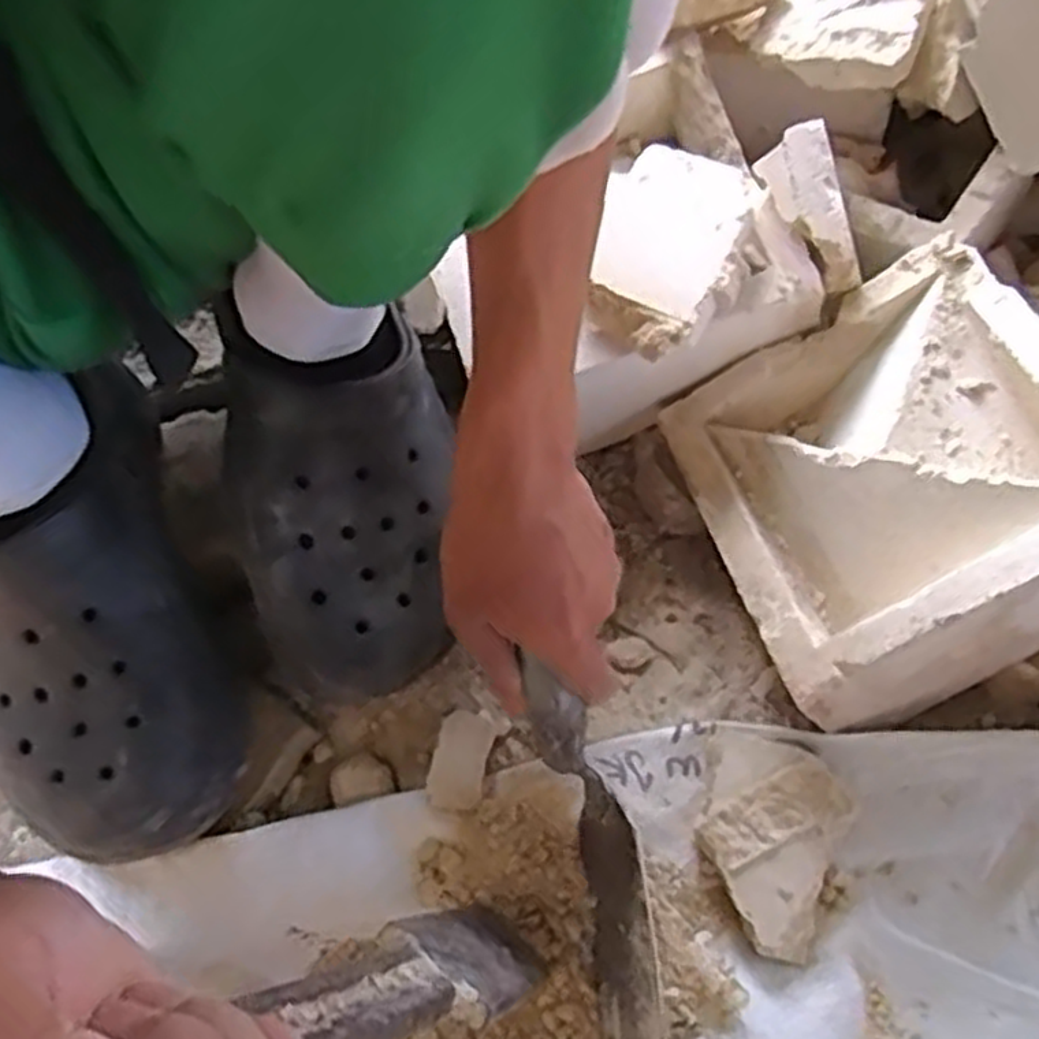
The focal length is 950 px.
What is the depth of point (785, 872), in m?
0.461
